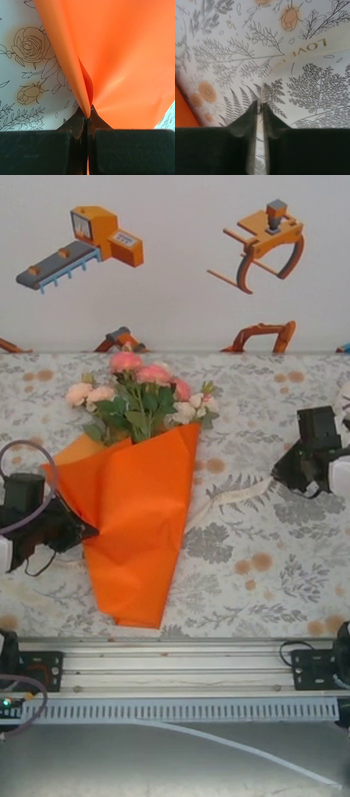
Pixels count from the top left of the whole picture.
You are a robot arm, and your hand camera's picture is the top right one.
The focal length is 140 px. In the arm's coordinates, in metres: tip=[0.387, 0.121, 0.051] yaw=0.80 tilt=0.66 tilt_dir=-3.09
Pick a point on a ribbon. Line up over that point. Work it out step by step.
Ribbon: pixel (348, 34)
Where the gripper would land: (274, 91)
Gap right in the image ~ 0.065 m
Gap up in the image ~ 0.070 m
Image right, in the arm's axes = (cos(yaw), sin(yaw)) = (cos(0.80), sin(0.80)) = (0.697, 0.717)
Image up, in the arm's axes = (-sin(yaw), cos(yaw)) = (-0.717, 0.697)
Move = gap right * image right + gap up * image up = 0.065 * (0.697, 0.717) + 0.070 * (-0.717, 0.697) = (-0.005, 0.095) m
New position = tip + move = (0.387, 0.121) + (-0.005, 0.095) = (0.382, 0.216) m
Distance to move = sqrt((-0.005)**2 + 0.095**2) = 0.095 m
Lined up before moving (within 0.02 m)? 0.095 >= 0.02, so no
